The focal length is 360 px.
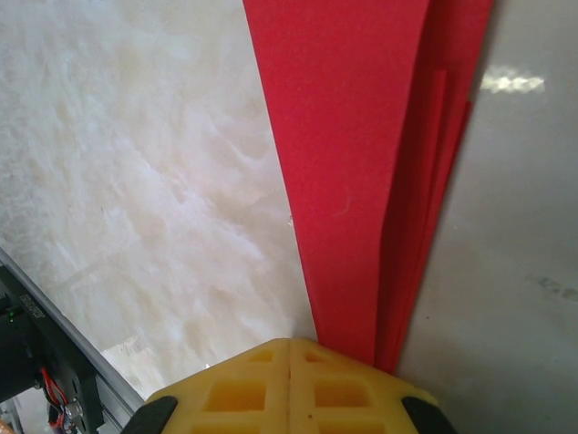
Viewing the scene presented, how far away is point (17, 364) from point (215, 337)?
23.2 centimetres

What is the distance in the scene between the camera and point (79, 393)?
225 mm

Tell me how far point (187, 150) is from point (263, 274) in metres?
0.041

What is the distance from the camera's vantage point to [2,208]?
272 millimetres

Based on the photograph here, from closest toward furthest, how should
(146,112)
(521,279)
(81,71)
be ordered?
(521,279), (146,112), (81,71)

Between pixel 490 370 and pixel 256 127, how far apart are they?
0.066m

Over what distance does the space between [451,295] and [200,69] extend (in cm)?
7.6

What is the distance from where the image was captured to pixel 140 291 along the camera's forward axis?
0.144m

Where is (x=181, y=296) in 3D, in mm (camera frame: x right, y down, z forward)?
(-37, 28, 123)

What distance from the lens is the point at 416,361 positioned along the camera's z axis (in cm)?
6.9

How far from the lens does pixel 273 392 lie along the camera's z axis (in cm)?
6.5

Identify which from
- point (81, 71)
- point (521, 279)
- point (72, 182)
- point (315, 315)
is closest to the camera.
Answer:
point (521, 279)

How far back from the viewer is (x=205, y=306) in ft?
0.375

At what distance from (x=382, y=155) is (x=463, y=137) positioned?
0.014 meters

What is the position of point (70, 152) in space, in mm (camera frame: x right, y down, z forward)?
(-96, -28, 156)

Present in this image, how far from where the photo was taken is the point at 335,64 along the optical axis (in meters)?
0.065

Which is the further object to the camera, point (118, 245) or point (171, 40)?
point (118, 245)

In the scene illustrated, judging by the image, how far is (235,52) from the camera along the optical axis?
0.080m

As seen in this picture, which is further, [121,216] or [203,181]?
[121,216]

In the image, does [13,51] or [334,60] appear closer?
[334,60]

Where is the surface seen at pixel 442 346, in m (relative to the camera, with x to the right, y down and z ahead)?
(0.028, 0.024, 0.065)

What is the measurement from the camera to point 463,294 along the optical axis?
60 millimetres
